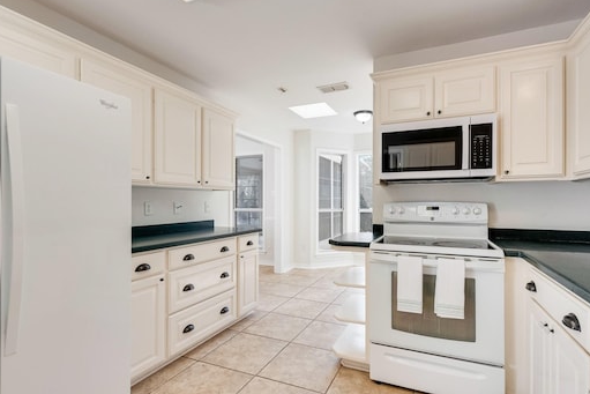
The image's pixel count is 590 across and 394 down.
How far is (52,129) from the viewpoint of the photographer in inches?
53.7

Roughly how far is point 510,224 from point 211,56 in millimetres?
2897

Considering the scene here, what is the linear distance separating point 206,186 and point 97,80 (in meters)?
1.18

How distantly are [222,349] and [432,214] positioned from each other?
2.05m

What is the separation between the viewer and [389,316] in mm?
1841

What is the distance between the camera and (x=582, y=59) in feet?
5.10

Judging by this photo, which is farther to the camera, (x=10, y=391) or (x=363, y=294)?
(x=363, y=294)

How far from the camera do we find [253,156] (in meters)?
5.34

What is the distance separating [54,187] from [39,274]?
380mm

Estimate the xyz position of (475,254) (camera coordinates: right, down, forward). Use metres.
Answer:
(1.08, 0.34, 1.61)

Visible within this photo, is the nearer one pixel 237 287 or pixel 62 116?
pixel 62 116

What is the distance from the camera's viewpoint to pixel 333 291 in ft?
12.6

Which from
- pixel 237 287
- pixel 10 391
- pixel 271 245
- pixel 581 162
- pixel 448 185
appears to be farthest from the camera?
pixel 271 245

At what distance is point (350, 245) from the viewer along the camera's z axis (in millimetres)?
2002

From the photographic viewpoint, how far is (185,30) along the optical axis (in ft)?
7.31

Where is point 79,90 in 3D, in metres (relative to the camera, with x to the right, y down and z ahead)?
(-1.04, -0.52, 1.47)

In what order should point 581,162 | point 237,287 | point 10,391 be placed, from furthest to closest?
1. point 237,287
2. point 581,162
3. point 10,391

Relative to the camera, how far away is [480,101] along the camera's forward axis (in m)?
1.94

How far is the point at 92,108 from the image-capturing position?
153 centimetres

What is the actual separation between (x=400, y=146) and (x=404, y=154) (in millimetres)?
73

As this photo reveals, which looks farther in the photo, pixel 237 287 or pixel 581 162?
pixel 237 287

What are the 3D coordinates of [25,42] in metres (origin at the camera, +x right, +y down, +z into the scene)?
(-1.46, -0.85, 1.69)

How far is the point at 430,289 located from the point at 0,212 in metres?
2.12
